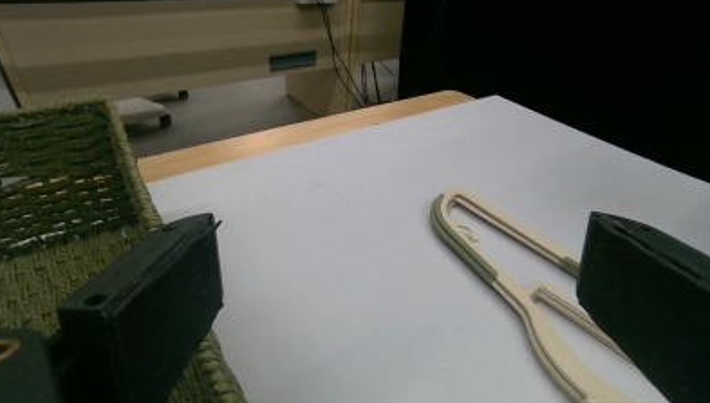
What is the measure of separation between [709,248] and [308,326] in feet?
1.360

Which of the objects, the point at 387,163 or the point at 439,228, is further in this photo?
the point at 387,163

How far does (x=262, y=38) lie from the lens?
1.475 metres

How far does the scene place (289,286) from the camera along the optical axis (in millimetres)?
319

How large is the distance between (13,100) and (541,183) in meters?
1.378

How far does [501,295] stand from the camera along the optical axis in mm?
326

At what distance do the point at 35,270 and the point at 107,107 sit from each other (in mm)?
141

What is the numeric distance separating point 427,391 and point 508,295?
116mm

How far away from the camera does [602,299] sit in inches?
3.37

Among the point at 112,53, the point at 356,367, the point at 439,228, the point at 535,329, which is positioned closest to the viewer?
the point at 356,367

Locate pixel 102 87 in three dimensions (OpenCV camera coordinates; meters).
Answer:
(-0.803, -0.362, 1.246)

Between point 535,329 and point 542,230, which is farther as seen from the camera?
point 542,230

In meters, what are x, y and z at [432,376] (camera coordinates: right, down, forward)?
(0.053, 0.119, 0.263)

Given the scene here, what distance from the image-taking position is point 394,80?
7.261 feet

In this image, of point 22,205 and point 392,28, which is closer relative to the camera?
point 22,205

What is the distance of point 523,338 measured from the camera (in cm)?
29.3

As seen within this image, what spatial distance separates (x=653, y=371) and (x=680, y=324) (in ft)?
0.042

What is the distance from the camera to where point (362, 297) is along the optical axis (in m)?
0.315

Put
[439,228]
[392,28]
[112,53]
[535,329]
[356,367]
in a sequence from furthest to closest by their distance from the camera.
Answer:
1. [392,28]
2. [112,53]
3. [439,228]
4. [535,329]
5. [356,367]

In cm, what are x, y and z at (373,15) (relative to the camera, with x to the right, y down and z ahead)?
(7.8, -79.9, 168.7)

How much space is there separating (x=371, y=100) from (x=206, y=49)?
2.889 ft

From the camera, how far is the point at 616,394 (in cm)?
25.8

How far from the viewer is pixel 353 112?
2.165 ft
